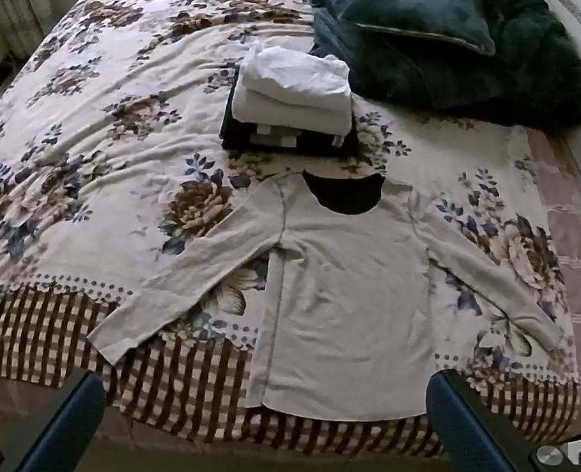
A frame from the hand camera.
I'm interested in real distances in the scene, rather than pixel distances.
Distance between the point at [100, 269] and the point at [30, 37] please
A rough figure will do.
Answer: roughly 198 cm
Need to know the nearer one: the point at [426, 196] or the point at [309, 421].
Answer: the point at [309, 421]
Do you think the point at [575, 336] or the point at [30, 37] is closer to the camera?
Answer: the point at [575, 336]
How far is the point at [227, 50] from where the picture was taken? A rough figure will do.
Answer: roughly 105 cm
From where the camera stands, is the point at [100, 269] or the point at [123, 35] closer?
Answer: the point at [100, 269]
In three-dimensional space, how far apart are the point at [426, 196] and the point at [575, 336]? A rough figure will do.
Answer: roughly 48 cm
